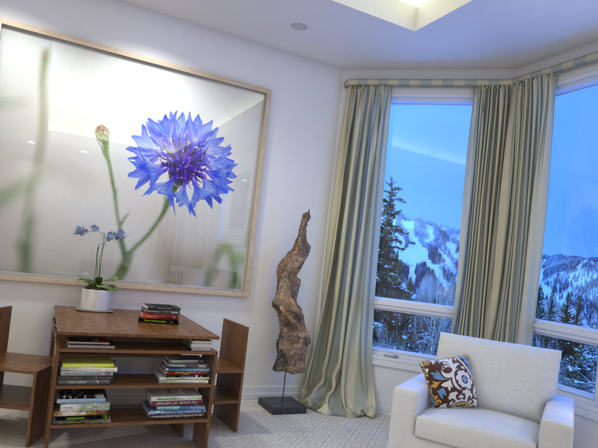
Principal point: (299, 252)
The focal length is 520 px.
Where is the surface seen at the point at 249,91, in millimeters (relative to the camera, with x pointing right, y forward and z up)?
(-341, 3576, 1111)

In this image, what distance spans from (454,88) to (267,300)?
201 centimetres

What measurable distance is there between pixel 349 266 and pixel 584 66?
1924 millimetres

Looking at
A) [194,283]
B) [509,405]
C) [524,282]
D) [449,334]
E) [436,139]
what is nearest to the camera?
[509,405]

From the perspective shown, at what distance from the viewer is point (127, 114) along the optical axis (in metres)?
3.22

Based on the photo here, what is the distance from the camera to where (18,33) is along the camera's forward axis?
295cm

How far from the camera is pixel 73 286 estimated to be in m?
3.13

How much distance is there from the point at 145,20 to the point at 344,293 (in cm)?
224

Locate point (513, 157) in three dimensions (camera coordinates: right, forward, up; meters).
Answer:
(1.42, 3.43, 0.63)

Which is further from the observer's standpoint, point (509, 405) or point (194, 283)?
point (194, 283)

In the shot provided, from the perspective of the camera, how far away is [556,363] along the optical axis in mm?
2677

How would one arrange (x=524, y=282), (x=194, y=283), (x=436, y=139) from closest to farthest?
(x=524, y=282), (x=194, y=283), (x=436, y=139)

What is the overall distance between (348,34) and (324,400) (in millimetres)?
2449

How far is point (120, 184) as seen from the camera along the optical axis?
10.6 ft

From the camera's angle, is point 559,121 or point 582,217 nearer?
point 582,217

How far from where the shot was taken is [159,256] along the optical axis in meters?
3.34

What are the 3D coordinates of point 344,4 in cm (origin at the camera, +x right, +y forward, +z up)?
(26, 294, 141)

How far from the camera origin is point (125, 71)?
3.21m

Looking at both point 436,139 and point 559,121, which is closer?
point 559,121

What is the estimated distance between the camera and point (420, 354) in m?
3.67

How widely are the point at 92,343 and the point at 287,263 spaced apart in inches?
58.1

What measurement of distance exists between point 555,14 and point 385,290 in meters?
2.02

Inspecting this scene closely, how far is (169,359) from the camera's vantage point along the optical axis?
2556 mm
